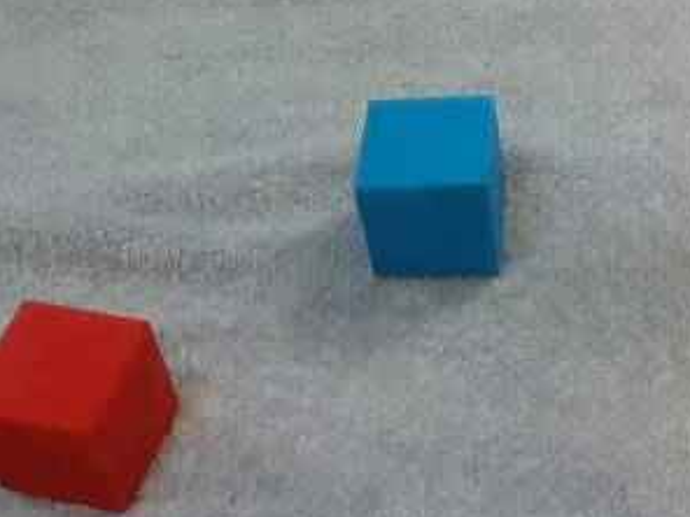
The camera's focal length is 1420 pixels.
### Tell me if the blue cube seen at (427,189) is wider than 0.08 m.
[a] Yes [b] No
[b] No

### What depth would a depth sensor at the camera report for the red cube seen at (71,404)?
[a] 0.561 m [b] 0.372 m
[b] 0.372 m

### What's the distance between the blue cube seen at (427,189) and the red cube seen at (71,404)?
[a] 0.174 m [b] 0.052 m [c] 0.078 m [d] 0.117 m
[d] 0.117 m

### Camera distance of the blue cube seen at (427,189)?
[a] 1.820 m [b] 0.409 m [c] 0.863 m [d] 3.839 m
[b] 0.409 m

